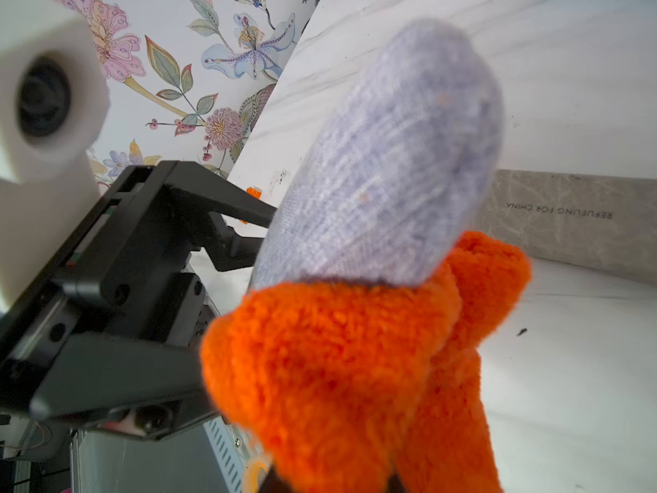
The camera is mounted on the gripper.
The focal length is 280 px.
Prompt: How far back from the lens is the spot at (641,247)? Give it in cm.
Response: 19.0 cm or so.

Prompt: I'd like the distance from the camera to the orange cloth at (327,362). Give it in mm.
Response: Somewhere near 54 mm.

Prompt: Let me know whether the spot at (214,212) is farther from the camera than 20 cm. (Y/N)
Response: N

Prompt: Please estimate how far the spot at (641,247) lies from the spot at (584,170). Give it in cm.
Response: Best guess: 8.5 cm.

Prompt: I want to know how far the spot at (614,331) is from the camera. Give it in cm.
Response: Somewhere near 21.1 cm.

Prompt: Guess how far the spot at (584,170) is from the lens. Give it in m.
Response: 0.244 m, roughly.

